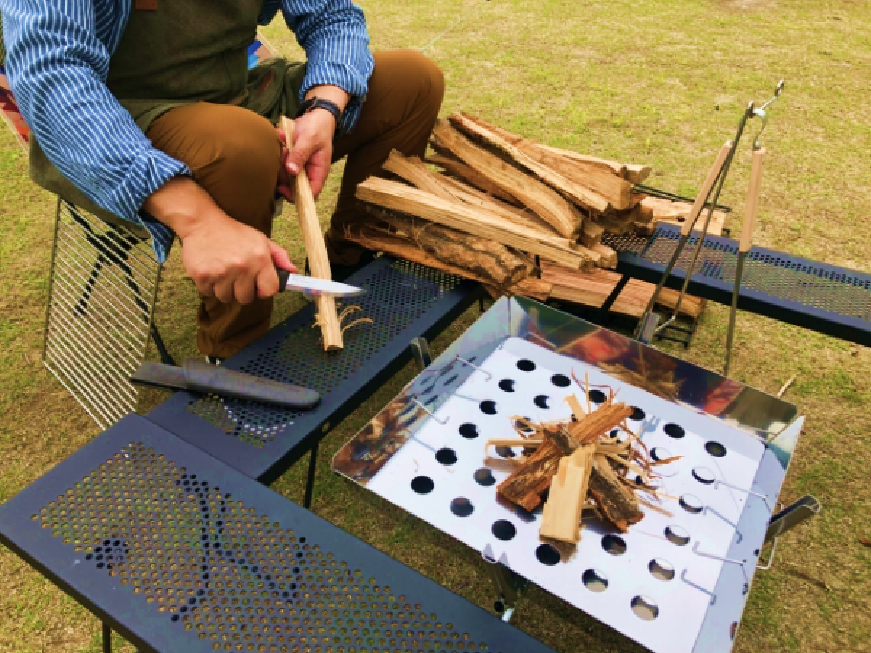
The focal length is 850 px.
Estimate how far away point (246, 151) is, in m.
1.032
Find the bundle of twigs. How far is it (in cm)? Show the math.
Location: (582, 469)
Endpoints: (487, 449), (677, 459)
Size in the image = sqrt((677 - 487)^2 + (459 - 449)^2) = 190 px
Real size ≈ 20.0 cm
Distance = focal length * real size / size in the image = 850 * 20.0 / 190 = 89.5 cm
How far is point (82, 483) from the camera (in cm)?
83.0
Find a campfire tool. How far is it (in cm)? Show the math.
Location: (690, 225)
Endpoints: (640, 341), (780, 83)
Size in the image = sqrt((780 - 640)^2 + (341 - 83)^2) = 294 px
Real size ≈ 36.7 cm
Distance = focal length * real size / size in the image = 850 * 36.7 / 294 = 106.1 cm
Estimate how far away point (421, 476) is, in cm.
91.0
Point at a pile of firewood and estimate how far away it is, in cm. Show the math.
Location: (514, 215)
Endpoints: (357, 189), (714, 230)
Size in the image = sqrt((714 - 357)^2 + (230 - 189)^2) = 359 px
Real size ≈ 51.2 cm
Distance = focal length * real size / size in the image = 850 * 51.2 / 359 = 121.2 cm
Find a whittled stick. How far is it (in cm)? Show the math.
Location: (314, 247)
Endpoints: (282, 116), (337, 348)
Size in the image = sqrt((337 - 282)^2 + (348 - 116)^2) = 238 px
Real size ≈ 30.7 cm
Distance = focal length * real size / size in the image = 850 * 30.7 / 238 = 109.6 cm
